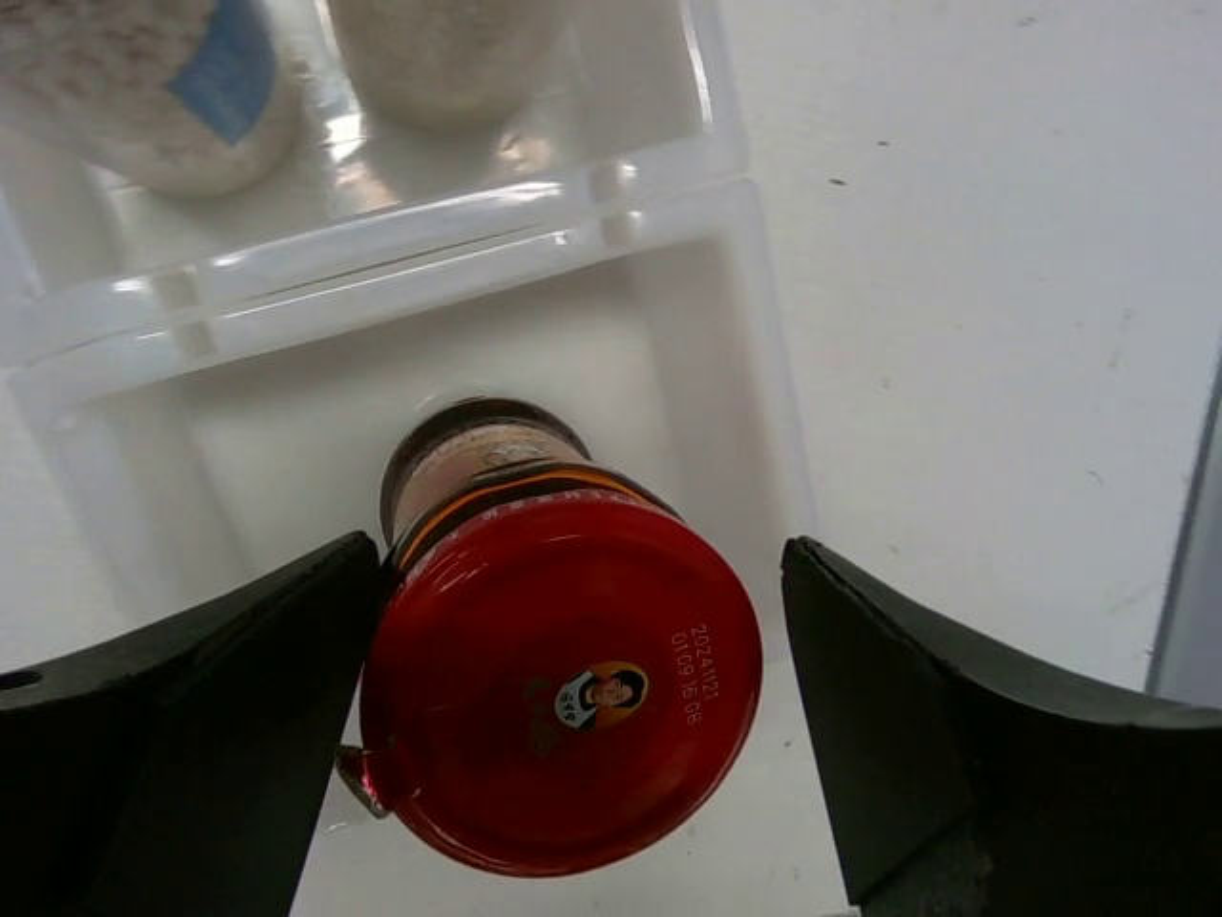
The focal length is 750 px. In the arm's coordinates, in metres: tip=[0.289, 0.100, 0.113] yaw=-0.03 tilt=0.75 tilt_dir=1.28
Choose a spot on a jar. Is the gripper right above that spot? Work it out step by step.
Jar: at (566, 663)
Where the gripper would land: (579, 553)
Gap right in the image ≈ -0.009 m
Gap up in the image ≈ -0.007 m
Image right, in the arm's axes = (cos(yaw), sin(yaw)) = (cos(-0.03), sin(-0.03)) = (1.000, -0.030)
Image up, in the arm's axes = (-sin(yaw), cos(yaw)) = (0.030, 1.000)
Move = gap right · image right + gap up · image up = -0.009 · (1.000, -0.030) + (-0.007) · (0.030, 1.000) = (-0.009, -0.007) m
New position = tip + move = (0.289, 0.100) + (-0.009, -0.007) = (0.280, 0.093) m
Distance to move = √((-0.009)² + (-0.007)²) = 0.011 m
Lined up (within 0.02 m)? 0.011 < 0.02, so yes
